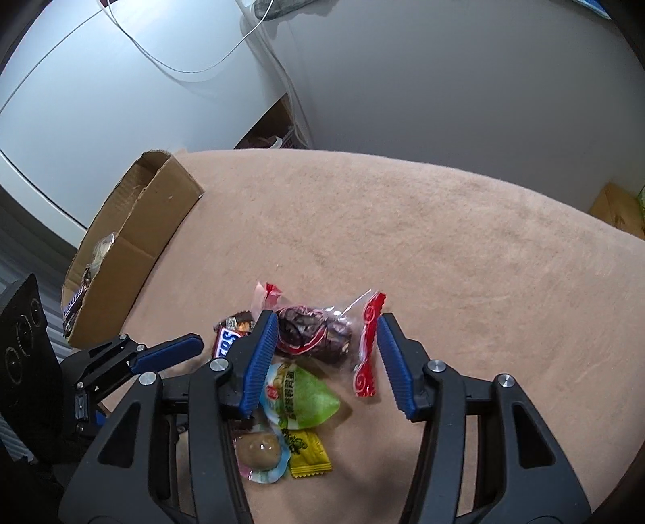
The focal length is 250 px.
Prompt: Which object lies further away from the lens, the yellow candy located at [308, 460] or the open cardboard box located at [133, 250]?
Response: open cardboard box

Prompt: From this vantage point, how far off is the round brown sweet located at [258, 450] (centimeters)? Just the number.
Response: 10.4

Prompt: The green packet located at [302, 399] is how far from the camera (centimeters)? Just the number.
Response: 11.1

